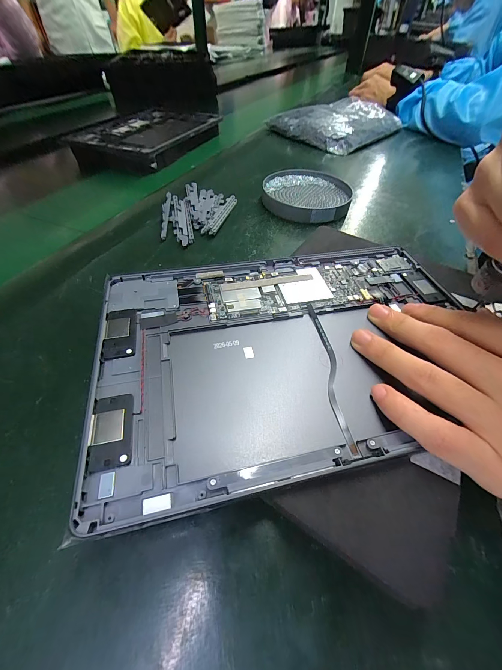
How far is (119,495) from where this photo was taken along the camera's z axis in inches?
4.78

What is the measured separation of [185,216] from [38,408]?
24.1 cm

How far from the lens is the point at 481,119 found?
52.1 cm

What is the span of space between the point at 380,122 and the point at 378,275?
553 mm

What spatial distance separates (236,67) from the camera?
4.623ft

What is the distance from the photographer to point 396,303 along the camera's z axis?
216 mm

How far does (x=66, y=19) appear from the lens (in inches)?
49.04

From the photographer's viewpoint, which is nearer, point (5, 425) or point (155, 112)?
point (5, 425)

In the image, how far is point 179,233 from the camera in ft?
0.985

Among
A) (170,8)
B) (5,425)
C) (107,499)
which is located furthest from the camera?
(170,8)

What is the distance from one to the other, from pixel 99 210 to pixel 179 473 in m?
0.440

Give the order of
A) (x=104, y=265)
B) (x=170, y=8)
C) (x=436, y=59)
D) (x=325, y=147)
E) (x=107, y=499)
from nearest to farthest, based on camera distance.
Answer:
(x=107, y=499) → (x=104, y=265) → (x=325, y=147) → (x=436, y=59) → (x=170, y=8)

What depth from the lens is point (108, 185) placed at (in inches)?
15.98

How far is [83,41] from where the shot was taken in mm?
1353

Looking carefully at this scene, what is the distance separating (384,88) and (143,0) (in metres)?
0.982

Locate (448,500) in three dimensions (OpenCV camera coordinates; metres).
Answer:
(0.092, 0.076, 0.128)

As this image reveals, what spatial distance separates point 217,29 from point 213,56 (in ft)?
1.313

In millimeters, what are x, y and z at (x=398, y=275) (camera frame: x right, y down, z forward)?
(125, -50, 235)

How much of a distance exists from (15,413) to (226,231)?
25.0 centimetres

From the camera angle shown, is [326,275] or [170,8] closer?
[326,275]

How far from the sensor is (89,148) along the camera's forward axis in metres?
0.408

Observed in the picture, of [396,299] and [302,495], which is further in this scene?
[396,299]

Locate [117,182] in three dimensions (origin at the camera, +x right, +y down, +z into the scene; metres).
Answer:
(-0.195, -0.223, 0.405)
